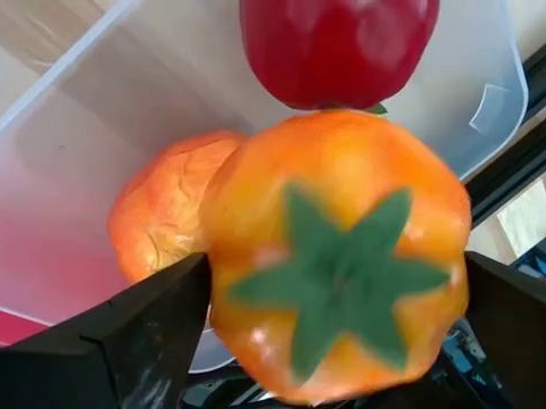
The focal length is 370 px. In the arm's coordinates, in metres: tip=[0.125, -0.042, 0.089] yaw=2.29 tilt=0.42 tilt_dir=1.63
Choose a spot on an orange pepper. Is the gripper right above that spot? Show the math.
Orange pepper: at (337, 250)
Spot straight below the gripper: (256, 137)
Gap right in the picture ~ -0.008 m (measured in the arm's xy plane; from this camera angle, the point appears right of the landing spot)
Gap up in the picture ~ 0.023 m (measured in the arm's xy plane; from this camera angle, the point appears below the landing spot)
Picture right, in the arm's axes = (cos(yaw), sin(yaw)) = (cos(2.29), sin(2.29)) = (-0.659, 0.752)
Picture up, in the arm's axes = (-sin(yaw), cos(yaw)) = (-0.752, -0.659)
Move = gap right * picture right + gap up * picture up = -0.008 * (-0.659, 0.752) + 0.023 * (-0.752, -0.659) = (-0.012, -0.021) m
New position = tip + move = (0.125, -0.042) + (-0.012, -0.021) = (0.113, -0.063) m
Distance to move = sqrt((-0.012)**2 + (-0.021)**2) = 0.024 m
Lined up (within 0.02 m)? 0.024 >= 0.02, so no
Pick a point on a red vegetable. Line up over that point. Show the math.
Red vegetable: at (338, 46)
Spot straight below the gripper: (256, 137)
Gap right in the picture ~ 0.012 m
Gap up in the picture ~ 0.055 m
Picture right, in the arm's axes = (cos(yaw), sin(yaw)) = (cos(2.29), sin(2.29)) = (-0.659, 0.752)
Picture up, in the arm's axes = (-sin(yaw), cos(yaw)) = (-0.752, -0.659)
Move = gap right * picture right + gap up * picture up = 0.012 * (-0.659, 0.752) + 0.055 * (-0.752, -0.659) = (-0.049, -0.027) m
New position = tip + move = (0.125, -0.042) + (-0.049, -0.027) = (0.076, -0.069) m
Distance to move = sqrt((-0.049)**2 + (-0.027)**2) = 0.056 m
Lined up before the move (within 0.02 m)? 0.056 >= 0.02, so no
